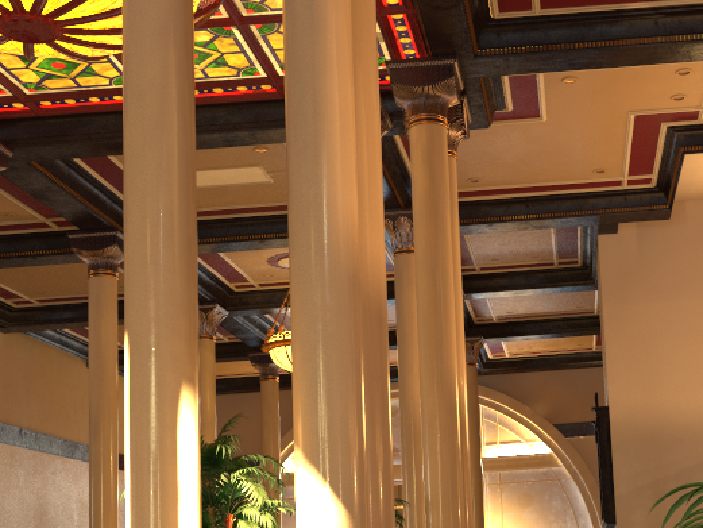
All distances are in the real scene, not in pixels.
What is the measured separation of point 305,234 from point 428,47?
5.49m

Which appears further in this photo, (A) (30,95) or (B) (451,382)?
(A) (30,95)

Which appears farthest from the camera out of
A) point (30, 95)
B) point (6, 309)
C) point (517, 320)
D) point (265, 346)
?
point (517, 320)

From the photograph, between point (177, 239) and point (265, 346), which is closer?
point (177, 239)

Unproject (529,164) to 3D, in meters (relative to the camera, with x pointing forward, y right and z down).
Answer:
(14.75, 2.19, -1.25)

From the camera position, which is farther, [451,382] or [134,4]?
[451,382]

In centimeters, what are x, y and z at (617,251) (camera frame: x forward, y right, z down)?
(1656, 376, -21)

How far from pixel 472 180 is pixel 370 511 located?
30.7ft

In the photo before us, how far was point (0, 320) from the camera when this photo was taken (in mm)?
20890

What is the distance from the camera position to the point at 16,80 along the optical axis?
12400 mm

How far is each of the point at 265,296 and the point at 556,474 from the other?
9810mm

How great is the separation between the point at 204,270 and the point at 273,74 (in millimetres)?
7267

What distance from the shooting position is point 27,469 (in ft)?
71.7

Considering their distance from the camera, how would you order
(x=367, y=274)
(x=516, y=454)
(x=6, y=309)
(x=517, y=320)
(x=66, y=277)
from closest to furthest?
1. (x=367, y=274)
2. (x=66, y=277)
3. (x=6, y=309)
4. (x=517, y=320)
5. (x=516, y=454)

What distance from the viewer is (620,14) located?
10890 mm

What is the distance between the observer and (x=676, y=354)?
16.0m

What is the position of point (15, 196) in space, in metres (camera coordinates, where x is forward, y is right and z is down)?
(15.72, -4.05, -0.76)

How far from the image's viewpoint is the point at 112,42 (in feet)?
34.5

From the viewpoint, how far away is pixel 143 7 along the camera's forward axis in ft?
21.2

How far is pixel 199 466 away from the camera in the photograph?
5962 millimetres

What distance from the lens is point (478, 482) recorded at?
2245 centimetres

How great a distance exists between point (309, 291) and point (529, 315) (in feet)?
56.5

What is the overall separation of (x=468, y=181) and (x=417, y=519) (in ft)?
14.3
